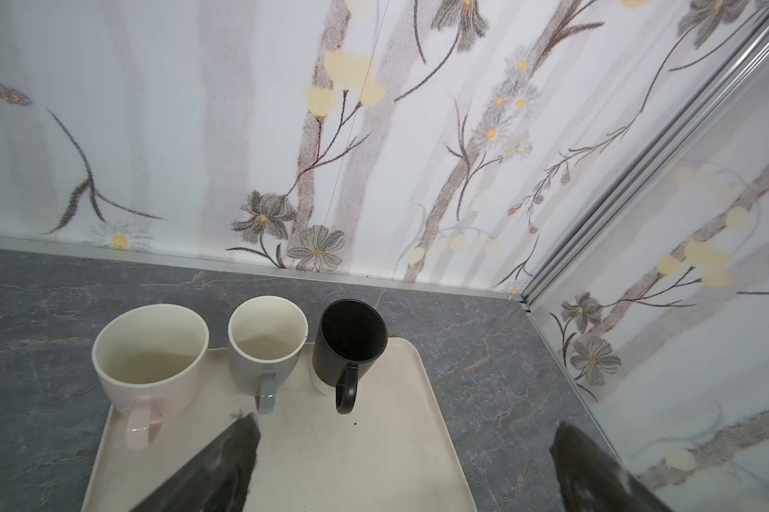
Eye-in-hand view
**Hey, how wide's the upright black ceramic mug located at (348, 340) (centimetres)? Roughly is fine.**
7 centimetres

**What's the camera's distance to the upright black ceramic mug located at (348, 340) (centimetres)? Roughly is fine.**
41 centimetres

